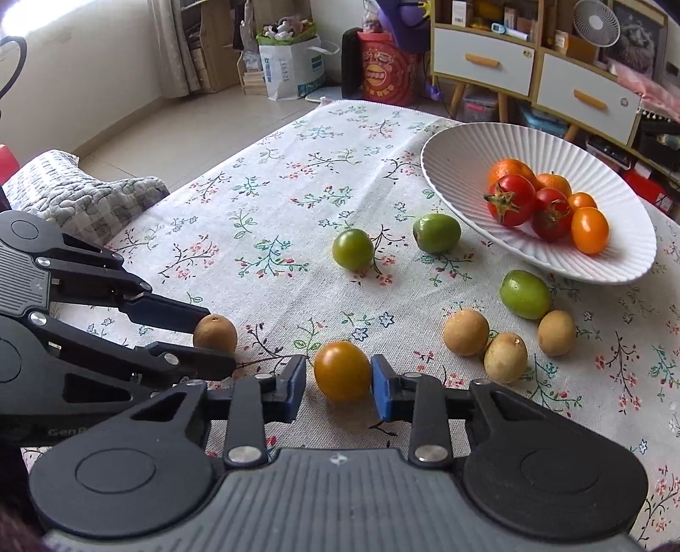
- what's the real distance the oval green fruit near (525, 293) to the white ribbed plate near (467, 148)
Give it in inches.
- 6.1 in
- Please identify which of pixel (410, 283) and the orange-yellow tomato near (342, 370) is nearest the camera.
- the orange-yellow tomato near (342, 370)
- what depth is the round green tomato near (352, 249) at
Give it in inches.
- 7.8 in
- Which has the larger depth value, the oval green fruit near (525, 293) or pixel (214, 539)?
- the oval green fruit near (525, 293)
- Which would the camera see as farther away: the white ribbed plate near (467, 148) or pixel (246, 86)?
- pixel (246, 86)
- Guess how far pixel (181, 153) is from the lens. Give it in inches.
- 44.9 in
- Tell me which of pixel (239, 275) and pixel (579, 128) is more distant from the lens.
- pixel (579, 128)
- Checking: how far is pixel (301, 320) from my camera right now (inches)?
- 7.5 in
